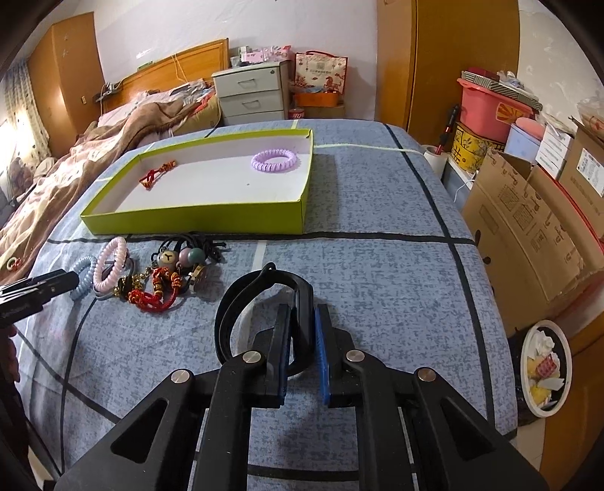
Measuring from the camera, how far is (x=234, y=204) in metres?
0.165

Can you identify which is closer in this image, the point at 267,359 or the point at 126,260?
the point at 267,359

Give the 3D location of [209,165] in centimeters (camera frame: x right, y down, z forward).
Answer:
(-11.9, -11.4, 27.1)

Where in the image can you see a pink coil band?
(110,261)

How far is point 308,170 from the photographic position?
7.22 inches

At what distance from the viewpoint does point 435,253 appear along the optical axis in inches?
6.32

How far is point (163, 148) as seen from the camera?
0.908 ft

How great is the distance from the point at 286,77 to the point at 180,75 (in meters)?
0.890

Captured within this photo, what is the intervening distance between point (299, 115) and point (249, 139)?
1293 mm

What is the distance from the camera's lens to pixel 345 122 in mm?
346

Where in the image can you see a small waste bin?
[544, 363]

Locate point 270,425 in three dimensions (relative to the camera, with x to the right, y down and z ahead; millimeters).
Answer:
(-16, 90, 97)

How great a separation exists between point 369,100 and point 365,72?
0.765 ft

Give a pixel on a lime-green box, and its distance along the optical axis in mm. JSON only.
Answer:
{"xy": [196, 218], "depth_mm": 177}

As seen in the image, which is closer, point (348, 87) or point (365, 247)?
point (365, 247)

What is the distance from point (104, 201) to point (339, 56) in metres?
1.699

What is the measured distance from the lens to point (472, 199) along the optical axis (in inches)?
20.46

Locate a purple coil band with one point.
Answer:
(275,161)

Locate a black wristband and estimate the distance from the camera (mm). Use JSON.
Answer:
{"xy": [261, 302], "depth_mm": 147}

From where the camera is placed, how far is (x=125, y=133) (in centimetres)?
61.0

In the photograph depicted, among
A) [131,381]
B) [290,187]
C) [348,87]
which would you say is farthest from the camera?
[348,87]

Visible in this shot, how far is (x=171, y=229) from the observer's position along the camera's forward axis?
190 mm
